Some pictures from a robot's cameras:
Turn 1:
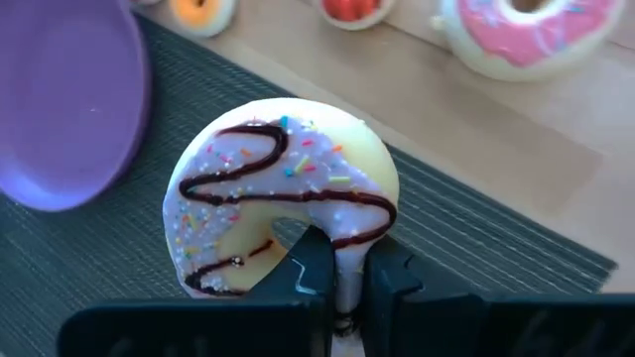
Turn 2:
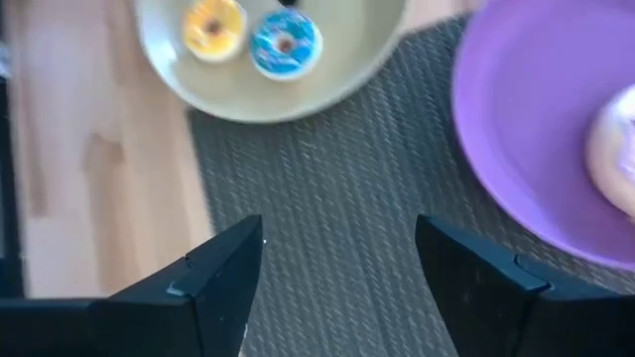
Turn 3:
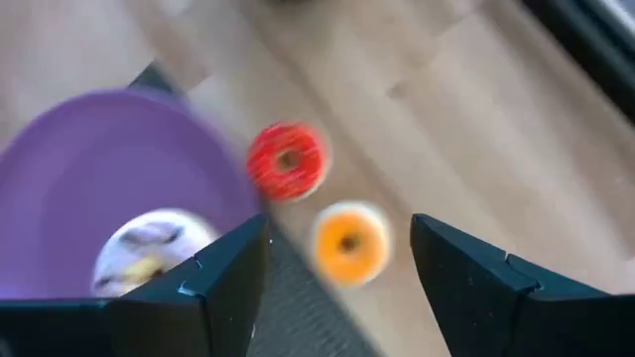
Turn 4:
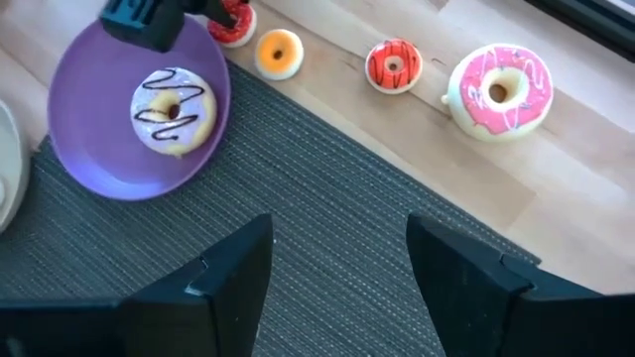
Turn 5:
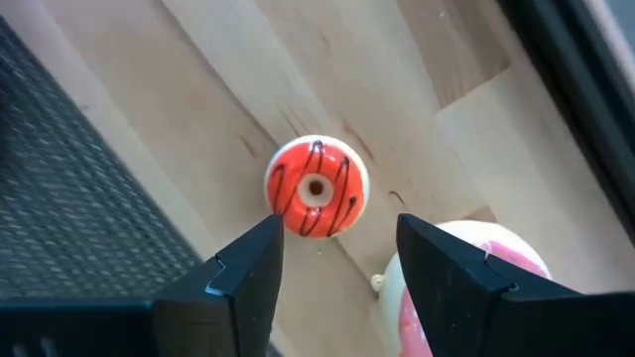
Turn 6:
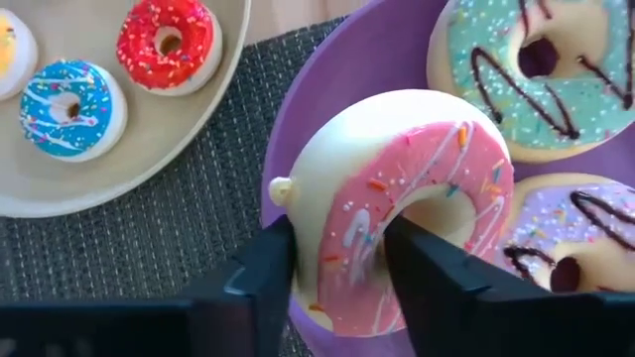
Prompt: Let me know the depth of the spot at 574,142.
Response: 12.0 cm.

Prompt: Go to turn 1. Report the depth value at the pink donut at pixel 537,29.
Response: 15.6 cm.

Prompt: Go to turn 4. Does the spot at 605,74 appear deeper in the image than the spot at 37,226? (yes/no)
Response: No.

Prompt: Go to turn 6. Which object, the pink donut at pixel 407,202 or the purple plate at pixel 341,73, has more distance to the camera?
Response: The purple plate.

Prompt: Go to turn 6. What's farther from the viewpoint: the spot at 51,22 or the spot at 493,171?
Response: The spot at 51,22.

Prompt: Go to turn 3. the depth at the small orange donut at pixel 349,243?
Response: 19.2 cm.

